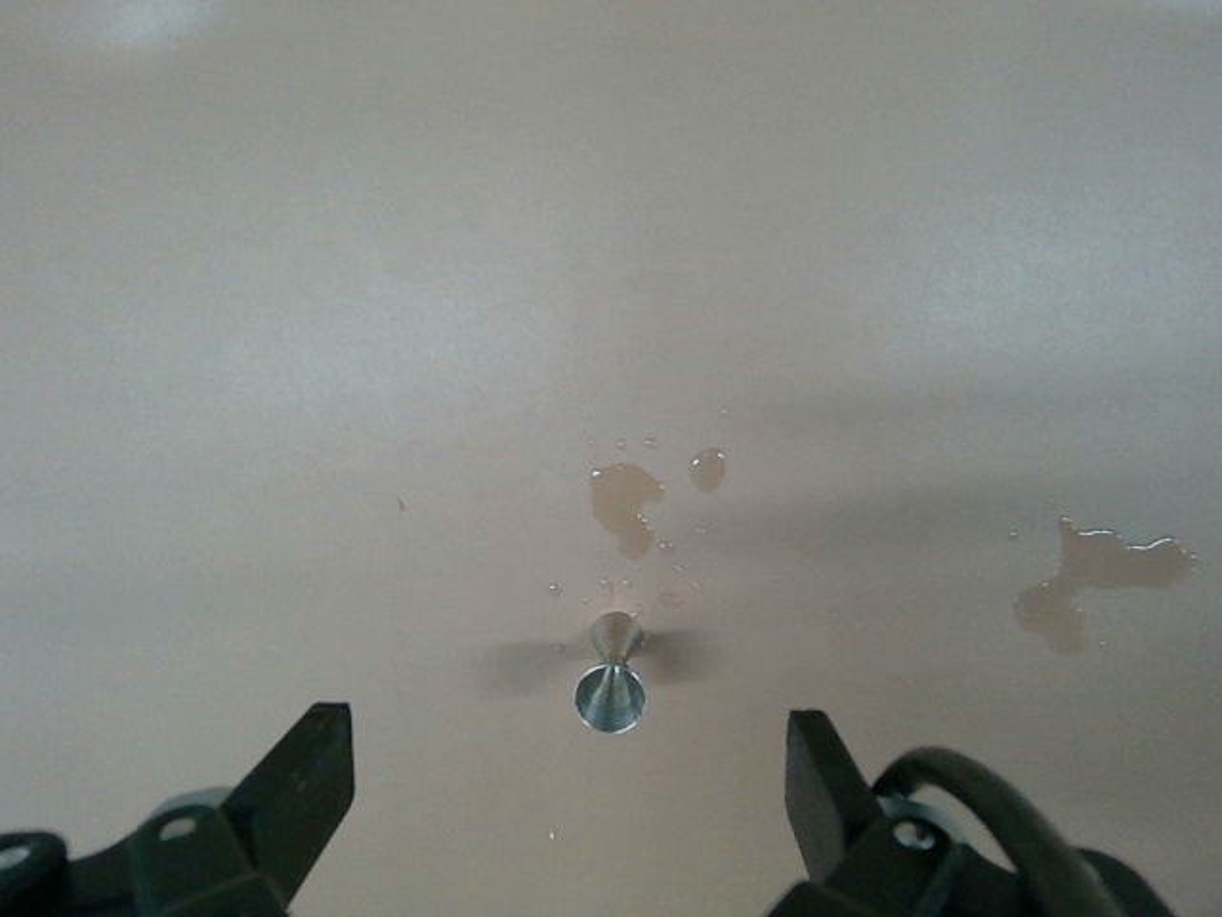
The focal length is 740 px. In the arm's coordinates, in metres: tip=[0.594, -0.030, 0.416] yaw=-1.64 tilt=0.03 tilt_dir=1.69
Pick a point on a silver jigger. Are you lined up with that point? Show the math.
Silver jigger: pixel (621, 707)
Where the gripper would land: (620, 495)
Error right in the image ≈ 0.000 m
Error up in the image ≈ -0.133 m
Image right, in the arm's axes = (cos(yaw), sin(yaw)) = (cos(-1.64), sin(-1.64)) = (-0.069, -0.998)
Image up, in the arm's axes = (-sin(yaw), cos(yaw)) = (0.998, -0.069)
Move = error right * image right + error up * image up = 0.000 * (-0.069, -0.998) + (-0.133) * (0.998, -0.069) = (-0.133, 0.009) m
Goal = tip + move = (0.594, -0.030) + (-0.133, 0.009) = (0.461, -0.021) m
Length of the move = sqrt((-0.133)^2 + 0.009^2) = 0.133 m
Lined up (within 0.02 m)? 0.133 >= 0.02, so no
